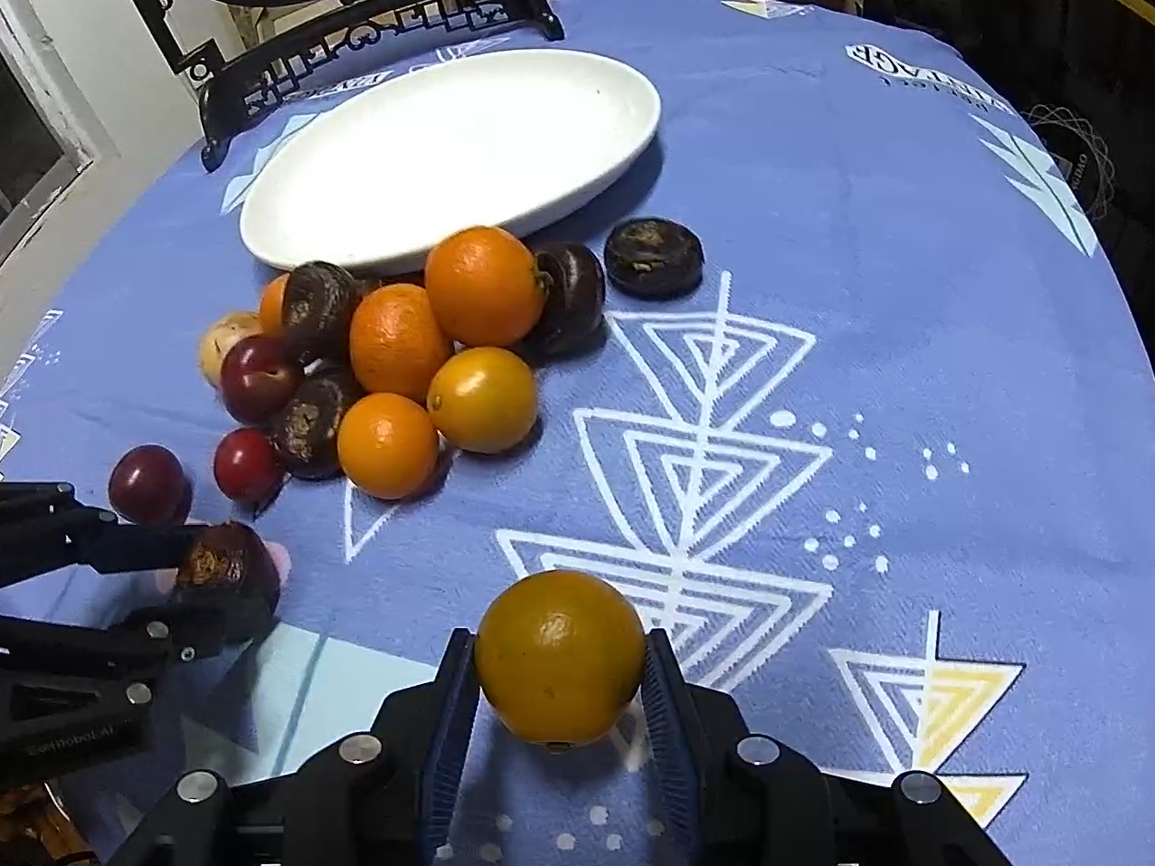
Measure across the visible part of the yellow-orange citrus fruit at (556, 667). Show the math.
Actual size ≈ 3.5 cm
Opposite edges: (541, 744), (576, 571)
Apparent size = √((576 − 541)² + (744 − 571)²) = 177 px
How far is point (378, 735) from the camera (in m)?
0.08
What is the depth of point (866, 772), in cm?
12.6
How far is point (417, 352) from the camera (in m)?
0.18
